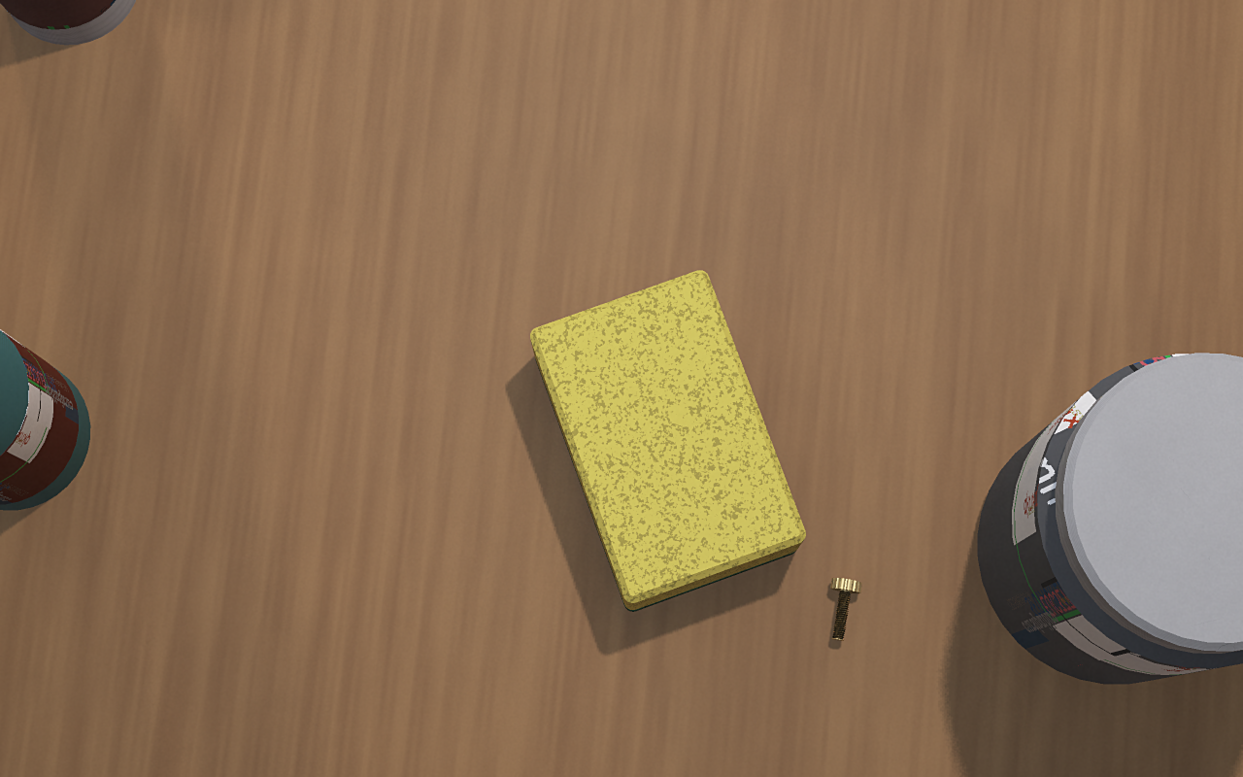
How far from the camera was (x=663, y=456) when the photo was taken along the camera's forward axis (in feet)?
2.10

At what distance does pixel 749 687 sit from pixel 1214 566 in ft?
0.56

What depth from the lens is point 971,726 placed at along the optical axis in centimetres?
66.0

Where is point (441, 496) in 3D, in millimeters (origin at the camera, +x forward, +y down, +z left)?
(674, 35, 57)

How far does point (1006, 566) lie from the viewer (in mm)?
618

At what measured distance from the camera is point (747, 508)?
0.64 m

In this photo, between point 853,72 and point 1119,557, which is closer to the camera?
point 1119,557

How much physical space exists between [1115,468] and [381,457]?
24.3cm

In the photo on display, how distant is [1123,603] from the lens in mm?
540

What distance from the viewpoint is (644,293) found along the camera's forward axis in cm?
64.9

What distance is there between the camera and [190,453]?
678 millimetres

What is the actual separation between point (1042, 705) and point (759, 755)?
9.0cm

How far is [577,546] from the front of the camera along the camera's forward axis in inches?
26.43

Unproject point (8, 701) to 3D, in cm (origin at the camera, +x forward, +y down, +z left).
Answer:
(66.4, 9.8, 19.2)

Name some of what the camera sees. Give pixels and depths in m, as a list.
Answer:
- sponge [667,440]: 0.640 m

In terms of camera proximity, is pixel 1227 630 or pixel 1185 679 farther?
pixel 1185 679

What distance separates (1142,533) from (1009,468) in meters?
0.10

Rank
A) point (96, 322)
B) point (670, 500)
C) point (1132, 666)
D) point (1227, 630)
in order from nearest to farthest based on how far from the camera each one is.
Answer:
point (1227, 630)
point (1132, 666)
point (670, 500)
point (96, 322)
